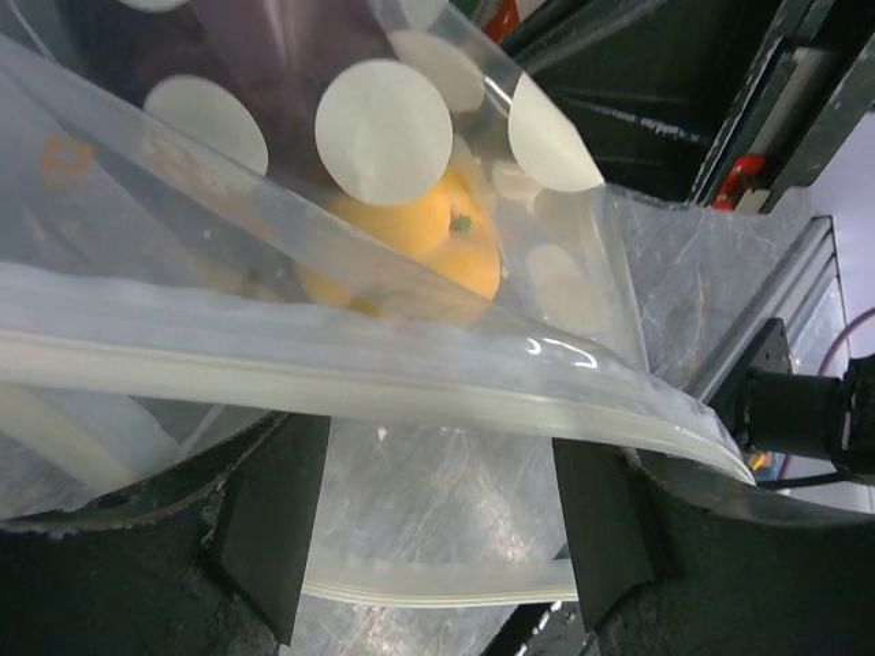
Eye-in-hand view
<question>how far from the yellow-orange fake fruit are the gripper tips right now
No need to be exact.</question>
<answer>5 cm.</answer>
